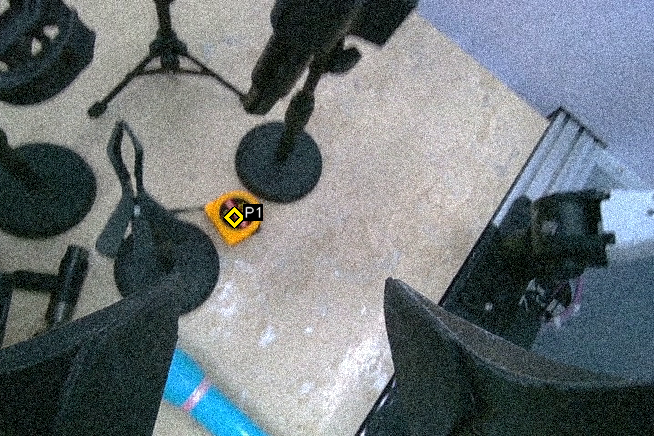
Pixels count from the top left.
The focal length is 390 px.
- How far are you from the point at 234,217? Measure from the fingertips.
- ~30.7cm
